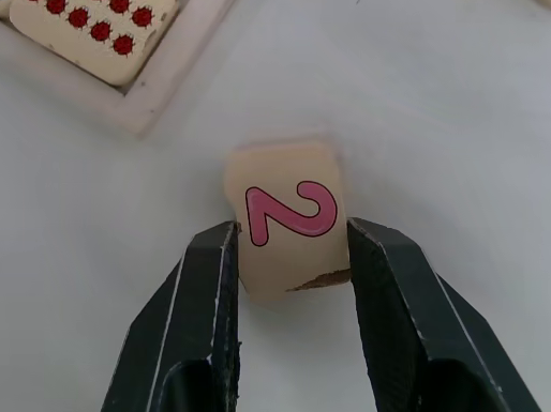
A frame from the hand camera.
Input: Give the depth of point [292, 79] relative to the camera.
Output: 0.111 metres
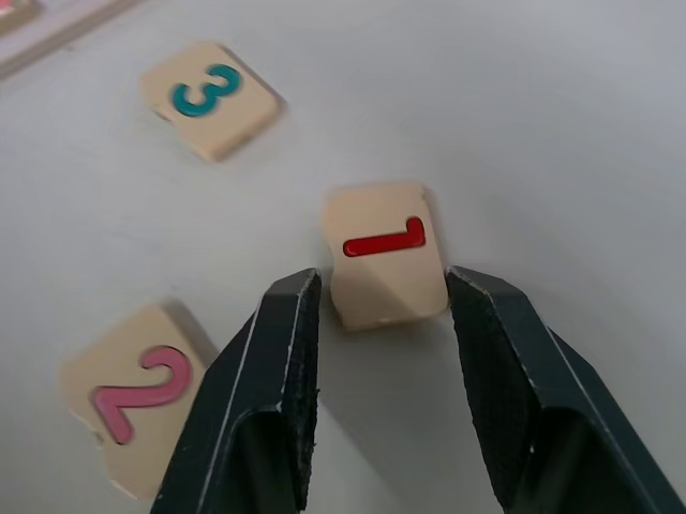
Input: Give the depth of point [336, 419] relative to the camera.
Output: 0.094 metres
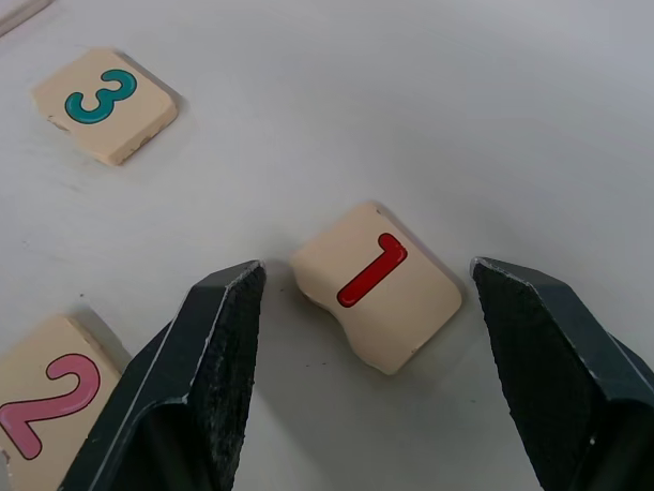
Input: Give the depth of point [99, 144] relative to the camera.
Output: 0.114 metres
